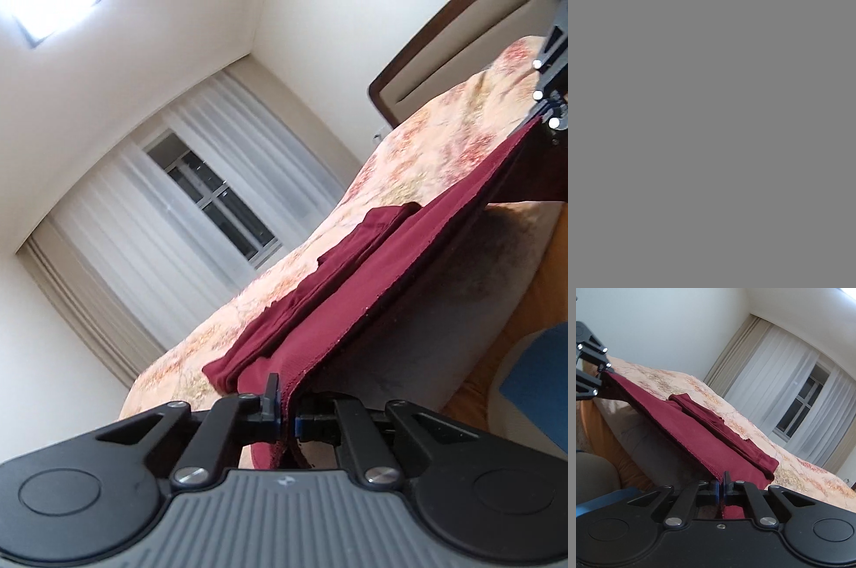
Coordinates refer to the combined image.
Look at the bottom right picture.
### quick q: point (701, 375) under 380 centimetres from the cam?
yes

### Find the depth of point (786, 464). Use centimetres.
68.0 centimetres, roughly.

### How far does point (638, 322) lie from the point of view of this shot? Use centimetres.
Estimated at 123.9 centimetres.

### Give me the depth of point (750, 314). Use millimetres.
The camera is 2743 millimetres from point (750, 314).

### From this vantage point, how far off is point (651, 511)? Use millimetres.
I'd say 60 millimetres.

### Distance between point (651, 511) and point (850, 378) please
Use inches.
Looks like 143.9 inches.

